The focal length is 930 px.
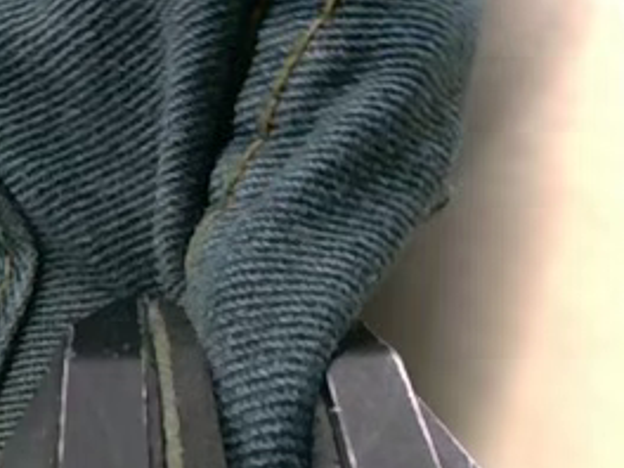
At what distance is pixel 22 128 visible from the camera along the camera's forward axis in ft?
0.323

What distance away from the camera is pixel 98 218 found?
3.82 inches

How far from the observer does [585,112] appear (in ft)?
0.372

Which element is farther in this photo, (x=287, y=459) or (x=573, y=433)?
(x=573, y=433)

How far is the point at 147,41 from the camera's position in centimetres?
9.2

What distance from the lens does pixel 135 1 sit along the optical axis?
0.092 metres

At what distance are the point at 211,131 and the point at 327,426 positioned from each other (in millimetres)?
32

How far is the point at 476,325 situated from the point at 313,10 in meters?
0.040

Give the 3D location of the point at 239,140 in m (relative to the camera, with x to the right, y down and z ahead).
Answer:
(-0.007, -0.008, 0.086)

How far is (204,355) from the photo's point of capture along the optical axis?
7.3 cm

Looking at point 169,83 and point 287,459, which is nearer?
point 287,459

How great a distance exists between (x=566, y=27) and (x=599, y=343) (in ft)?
0.130

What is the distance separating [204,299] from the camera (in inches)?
3.06

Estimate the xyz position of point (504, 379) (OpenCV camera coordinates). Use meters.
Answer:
(0.020, 0.016, 0.102)

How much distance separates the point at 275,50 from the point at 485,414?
44mm

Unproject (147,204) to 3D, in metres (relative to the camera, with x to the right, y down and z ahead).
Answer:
(-0.017, -0.003, 0.095)

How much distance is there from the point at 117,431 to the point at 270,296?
1.7cm

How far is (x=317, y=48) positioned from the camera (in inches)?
3.33

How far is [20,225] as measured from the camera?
10.0cm
